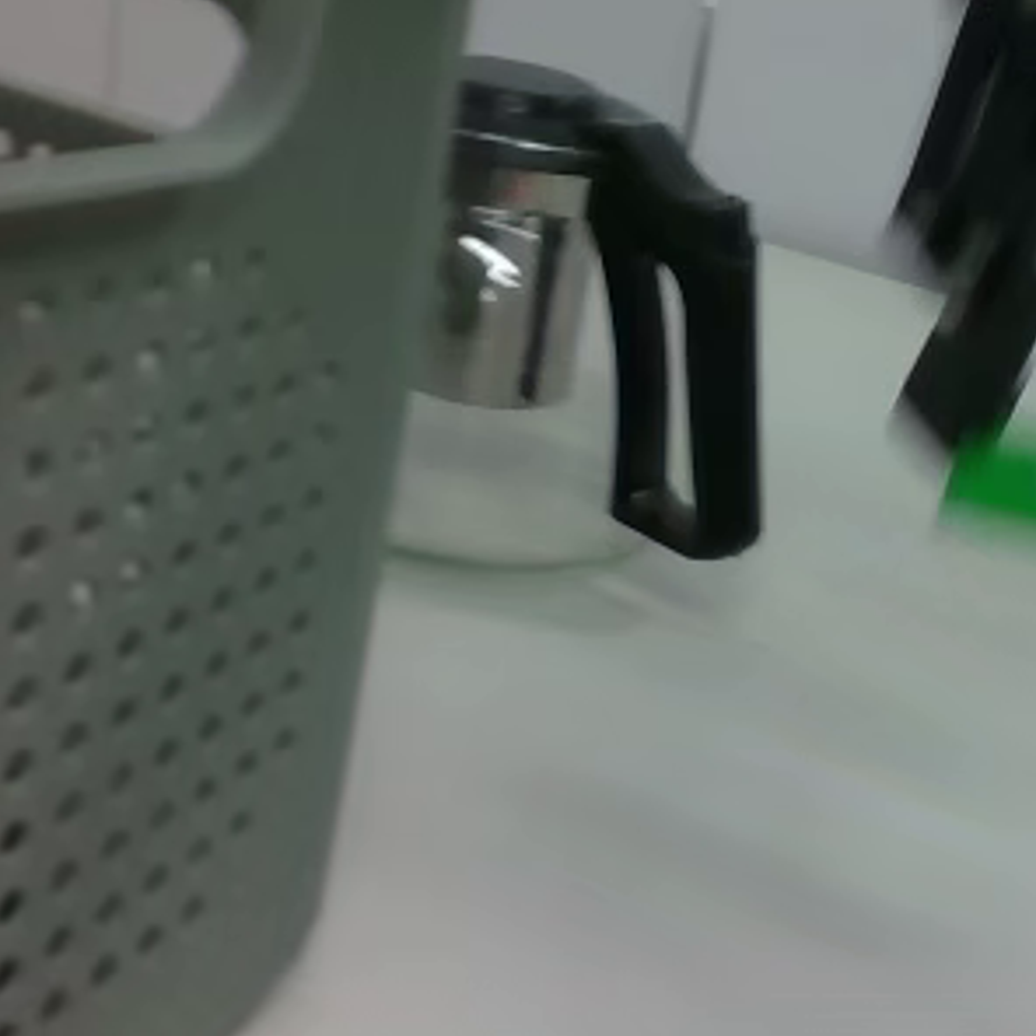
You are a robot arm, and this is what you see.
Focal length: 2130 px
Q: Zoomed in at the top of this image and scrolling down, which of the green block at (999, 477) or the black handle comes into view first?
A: The black handle.
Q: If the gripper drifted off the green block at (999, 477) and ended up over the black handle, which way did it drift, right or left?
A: Left.
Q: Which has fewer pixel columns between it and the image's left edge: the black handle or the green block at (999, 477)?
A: The black handle.
